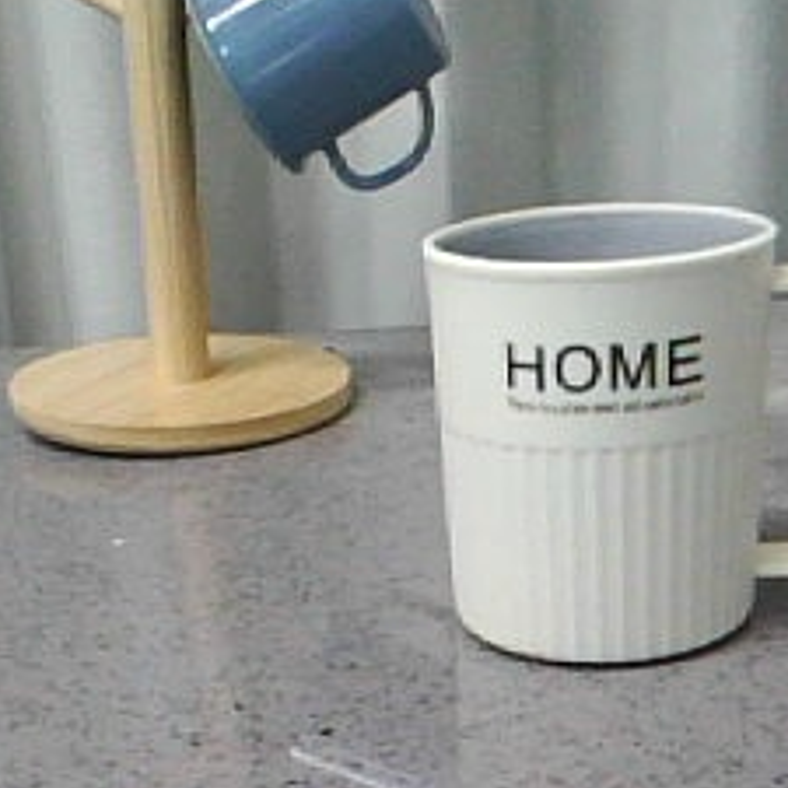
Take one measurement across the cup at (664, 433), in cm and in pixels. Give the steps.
Actual size: about 11.8 cm
Endpoints: (645, 204), (683, 654)
Apparent size = sqrt((683 - 645)^2 + (654 - 204)^2) = 452 px
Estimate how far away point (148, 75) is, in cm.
59.1
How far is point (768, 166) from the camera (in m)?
0.775
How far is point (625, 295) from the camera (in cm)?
37.4
